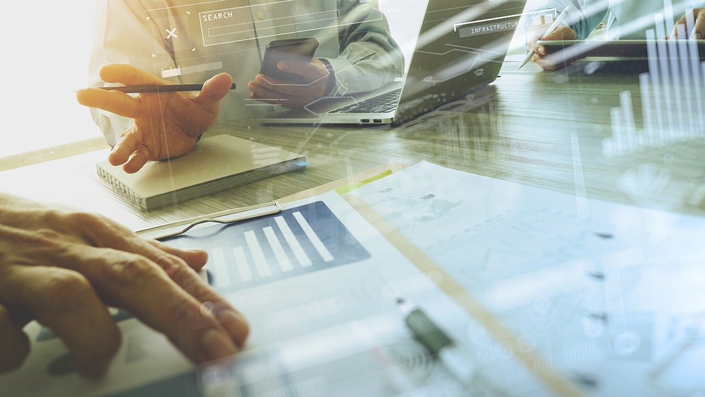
Question: What's the end-to-end length of the spiral notebook at <200, 171>?
Answer: 19.7 centimetres.

Question: What distance is there between the black pen at <157, 88> and the smartphone at <287, 53>?
Answer: 14.0 centimetres.

Question: depth from camera for the black pen at <157, 88>
Answer: 58.3 centimetres.

Question: Can u tell how long the black pen at <157, 88> is
Answer: 13.2 centimetres.

